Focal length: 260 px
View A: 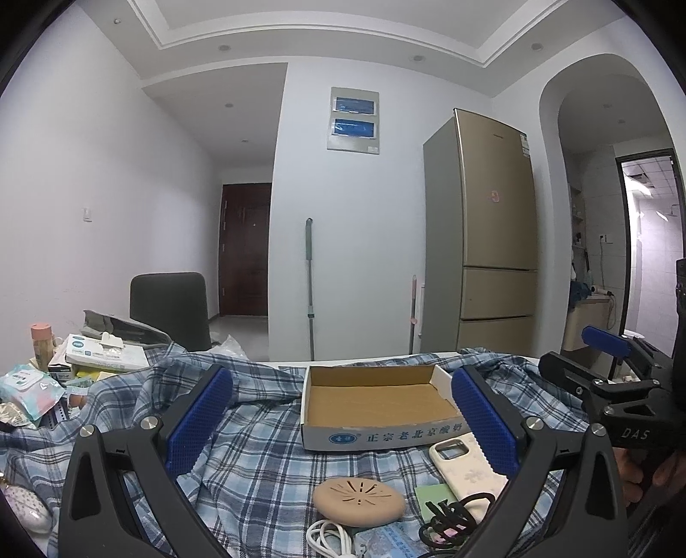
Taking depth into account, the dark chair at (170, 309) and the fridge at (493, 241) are 1.472 m apart.
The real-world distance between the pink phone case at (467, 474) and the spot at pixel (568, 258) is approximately 1.796 m.
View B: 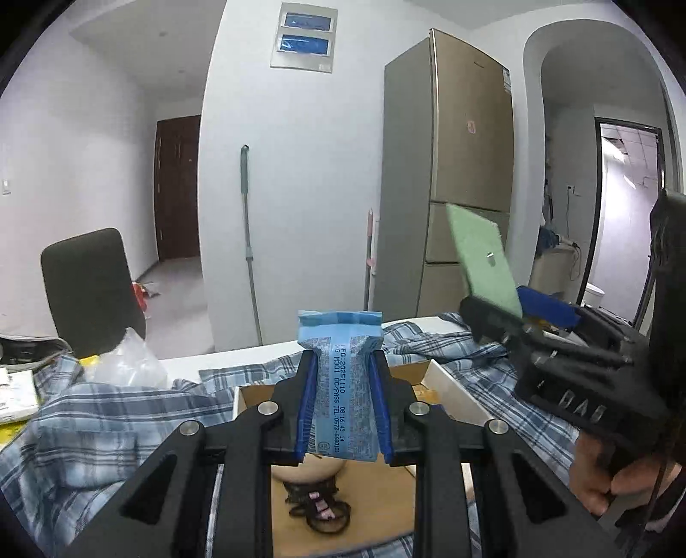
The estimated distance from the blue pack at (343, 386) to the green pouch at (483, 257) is 0.125 m.
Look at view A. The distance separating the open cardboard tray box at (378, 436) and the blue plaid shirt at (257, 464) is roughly 0.142 m.
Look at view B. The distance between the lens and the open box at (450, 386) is 0.278 m.
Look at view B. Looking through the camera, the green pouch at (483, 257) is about 0.161 m away.
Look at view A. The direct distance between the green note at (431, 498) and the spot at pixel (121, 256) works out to 2.287 m.
